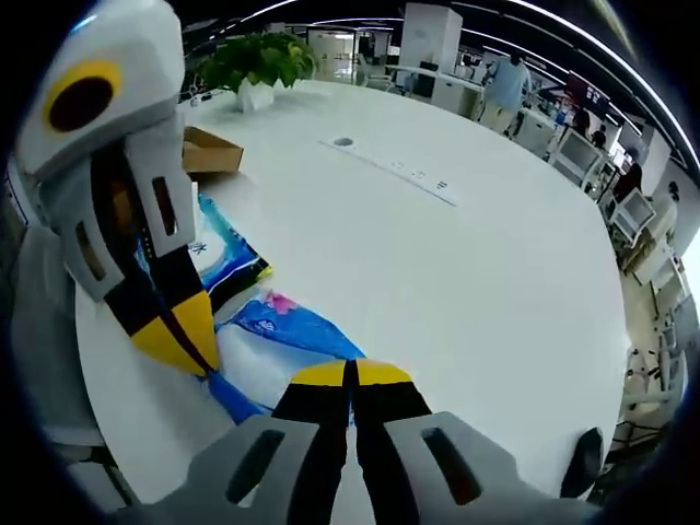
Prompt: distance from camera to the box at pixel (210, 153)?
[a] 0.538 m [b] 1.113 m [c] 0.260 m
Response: c

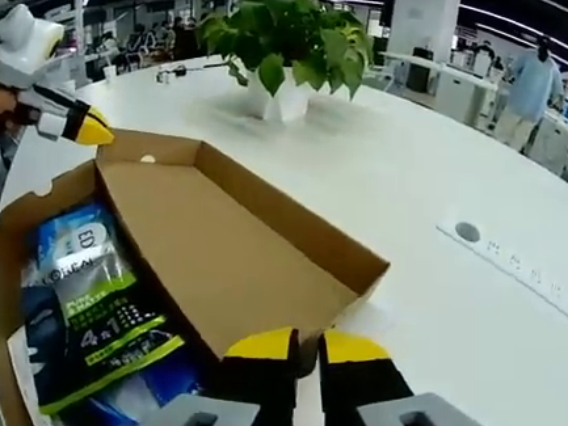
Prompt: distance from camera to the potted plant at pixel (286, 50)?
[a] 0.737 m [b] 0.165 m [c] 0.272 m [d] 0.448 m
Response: d

